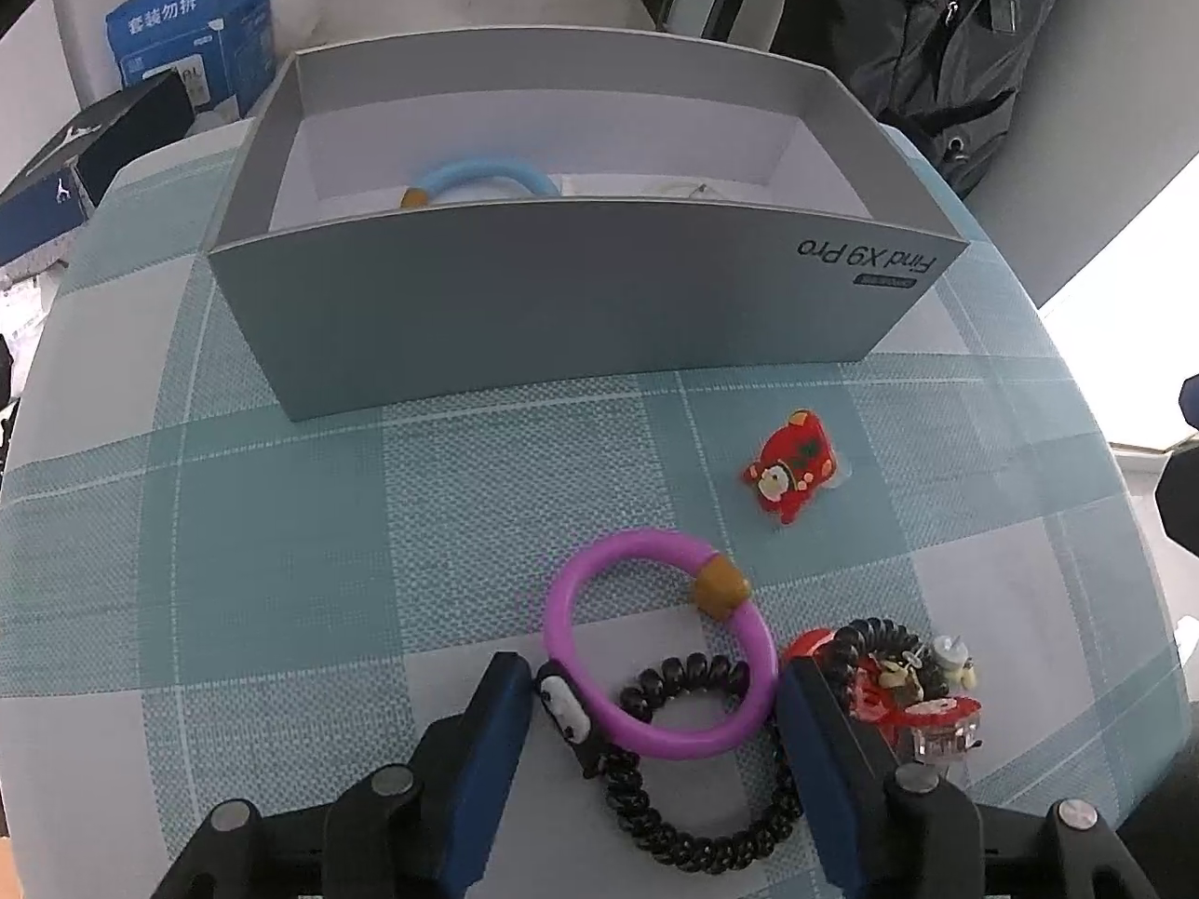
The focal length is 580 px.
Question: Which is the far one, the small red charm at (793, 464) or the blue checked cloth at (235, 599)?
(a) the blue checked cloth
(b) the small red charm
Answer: b

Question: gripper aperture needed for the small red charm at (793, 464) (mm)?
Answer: 18 mm

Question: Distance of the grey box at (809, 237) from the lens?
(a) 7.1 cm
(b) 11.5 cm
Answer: b

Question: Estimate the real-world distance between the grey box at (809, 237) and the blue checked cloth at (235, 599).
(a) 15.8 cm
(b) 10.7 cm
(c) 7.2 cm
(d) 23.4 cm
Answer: a

